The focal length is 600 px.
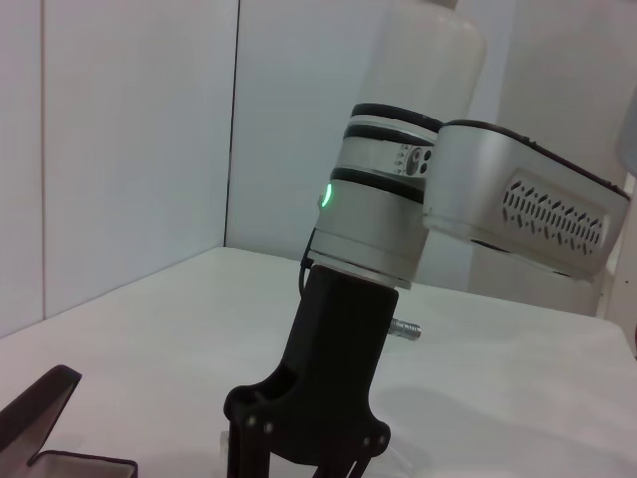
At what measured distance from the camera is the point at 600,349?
2.302ft

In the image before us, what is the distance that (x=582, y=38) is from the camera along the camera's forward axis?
1609 millimetres

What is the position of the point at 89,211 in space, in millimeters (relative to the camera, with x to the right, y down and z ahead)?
(-234, -32, 641)

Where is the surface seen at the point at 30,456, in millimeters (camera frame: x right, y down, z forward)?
(-154, 118, 335)

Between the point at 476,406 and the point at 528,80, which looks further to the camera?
the point at 528,80

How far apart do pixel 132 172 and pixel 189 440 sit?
0.36m

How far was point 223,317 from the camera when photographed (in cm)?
68.1

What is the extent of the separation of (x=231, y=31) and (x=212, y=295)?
1.254ft

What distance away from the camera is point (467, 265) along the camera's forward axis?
35.01 inches

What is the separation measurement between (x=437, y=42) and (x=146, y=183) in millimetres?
500

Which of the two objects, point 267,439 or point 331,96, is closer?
point 267,439

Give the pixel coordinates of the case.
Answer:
[40, 429]

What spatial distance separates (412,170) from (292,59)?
61.9 centimetres

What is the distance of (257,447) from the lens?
0.29 metres

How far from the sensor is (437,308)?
78.4 centimetres

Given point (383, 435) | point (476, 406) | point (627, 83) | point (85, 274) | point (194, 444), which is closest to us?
point (383, 435)

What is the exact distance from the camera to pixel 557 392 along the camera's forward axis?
581 mm

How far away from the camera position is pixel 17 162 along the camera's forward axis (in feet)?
1.76
